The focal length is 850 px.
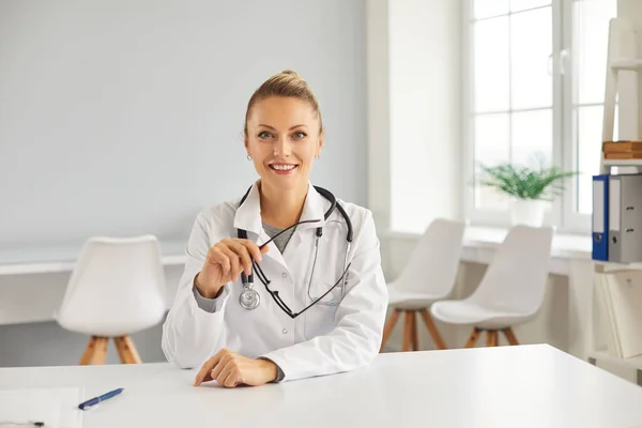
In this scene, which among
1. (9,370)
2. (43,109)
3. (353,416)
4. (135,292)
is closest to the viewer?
(353,416)

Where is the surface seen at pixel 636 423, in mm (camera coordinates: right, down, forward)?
(517, 343, 1400)

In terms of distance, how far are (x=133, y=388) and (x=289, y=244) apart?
54cm

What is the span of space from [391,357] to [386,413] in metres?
0.44

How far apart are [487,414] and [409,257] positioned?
3.23 metres

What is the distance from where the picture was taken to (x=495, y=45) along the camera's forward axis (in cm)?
474

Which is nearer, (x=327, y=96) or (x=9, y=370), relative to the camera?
(x=9, y=370)

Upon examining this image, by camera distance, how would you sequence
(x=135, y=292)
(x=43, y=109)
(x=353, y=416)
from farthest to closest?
(x=43, y=109)
(x=135, y=292)
(x=353, y=416)

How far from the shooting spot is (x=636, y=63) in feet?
9.96

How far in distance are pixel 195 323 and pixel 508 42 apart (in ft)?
11.0

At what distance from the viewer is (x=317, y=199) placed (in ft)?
6.65

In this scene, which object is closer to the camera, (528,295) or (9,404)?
(9,404)

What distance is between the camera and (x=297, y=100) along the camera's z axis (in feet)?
6.37

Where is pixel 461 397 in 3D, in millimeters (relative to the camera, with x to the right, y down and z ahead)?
(254, 331, 1539)

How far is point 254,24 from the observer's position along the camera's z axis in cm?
470

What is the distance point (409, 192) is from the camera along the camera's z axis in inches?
191

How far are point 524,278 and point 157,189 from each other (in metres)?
1.95

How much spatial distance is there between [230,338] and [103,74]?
8.97ft

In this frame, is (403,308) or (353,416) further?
(403,308)

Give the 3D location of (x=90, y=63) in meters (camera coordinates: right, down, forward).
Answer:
(-1.17, -0.76, 4.32)

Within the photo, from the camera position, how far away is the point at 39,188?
4219 mm

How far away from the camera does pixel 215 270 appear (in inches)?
65.1

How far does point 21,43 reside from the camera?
13.7ft
